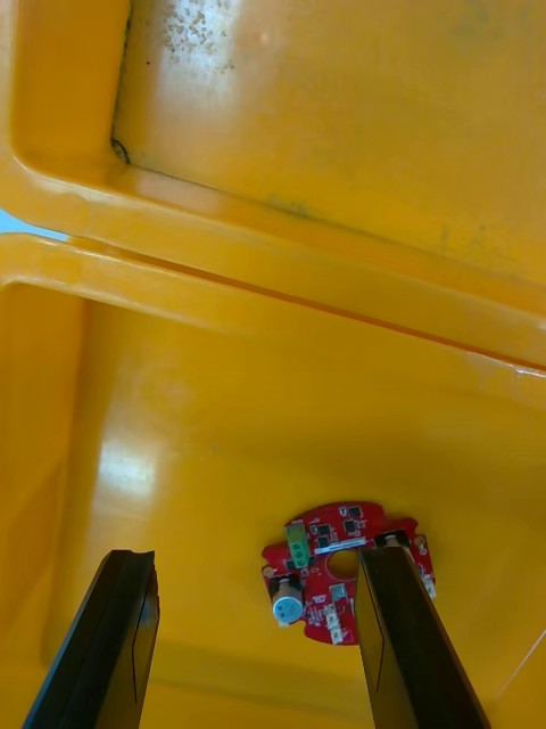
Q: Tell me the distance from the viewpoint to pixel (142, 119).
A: ~17.3 centimeters.
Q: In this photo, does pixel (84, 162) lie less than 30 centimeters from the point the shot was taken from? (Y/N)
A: Y.
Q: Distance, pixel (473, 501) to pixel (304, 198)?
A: ~18.1 centimeters.
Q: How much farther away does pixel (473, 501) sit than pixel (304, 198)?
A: ~5.5 centimeters.
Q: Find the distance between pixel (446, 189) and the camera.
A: ~18.2 centimeters.
